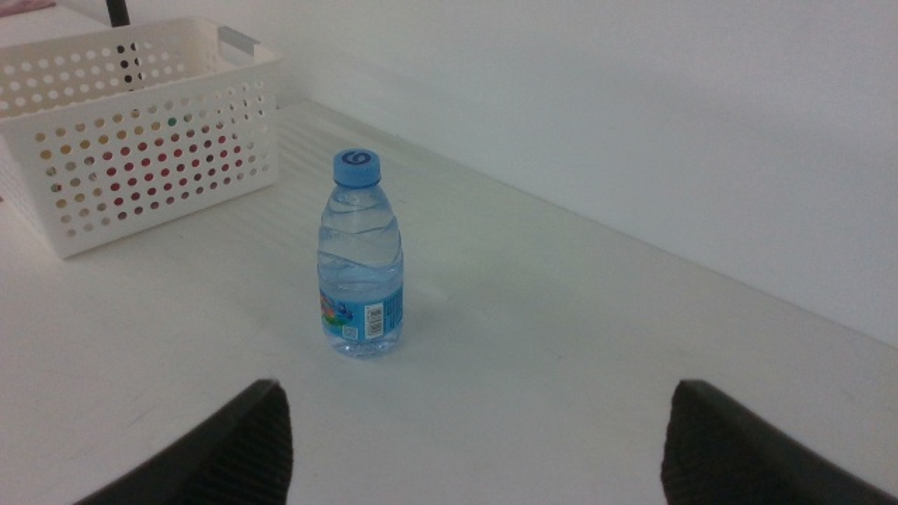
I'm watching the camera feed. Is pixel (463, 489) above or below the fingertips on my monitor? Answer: Below
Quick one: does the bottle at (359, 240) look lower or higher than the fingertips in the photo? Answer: Higher
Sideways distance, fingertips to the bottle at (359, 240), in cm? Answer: 7.0 centimeters left
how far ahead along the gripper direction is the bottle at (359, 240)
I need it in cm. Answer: Roughly 31.5 centimeters
